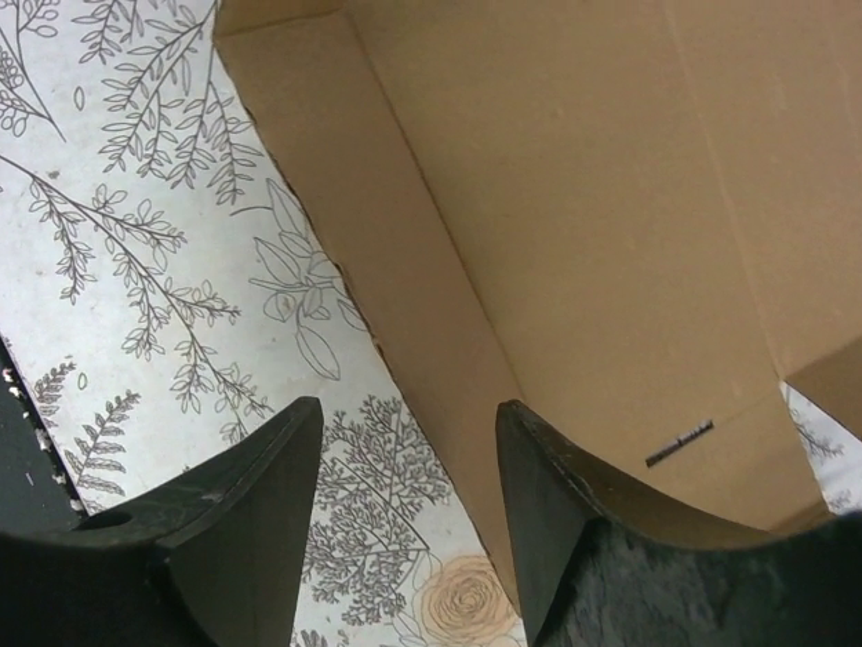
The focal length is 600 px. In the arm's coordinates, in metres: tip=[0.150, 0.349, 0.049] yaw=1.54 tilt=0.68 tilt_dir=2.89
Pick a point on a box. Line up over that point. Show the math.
Box: at (639, 193)
Spot straight below the gripper: (385, 365)
Gap right in the image ≈ 0.084 m
Gap up in the image ≈ 0.054 m
Image right, in the arm's axes = (cos(yaw), sin(yaw)) = (cos(1.54), sin(1.54)) = (0.031, 1.000)
Image up, in the arm's axes = (-sin(yaw), cos(yaw)) = (-1.000, 0.031)
Move = gap right × image right + gap up × image up = 0.084 × (0.031, 1.000) + 0.054 × (-1.000, 0.031) = (-0.051, 0.086) m
Target = tip + move = (0.150, 0.349) + (-0.051, 0.086) = (0.099, 0.435) m
Distance to move = √((-0.051)² + 0.086²) = 0.100 m
Lined up before moving (within 0.02 m)? 0.100 ≥ 0.02, so no
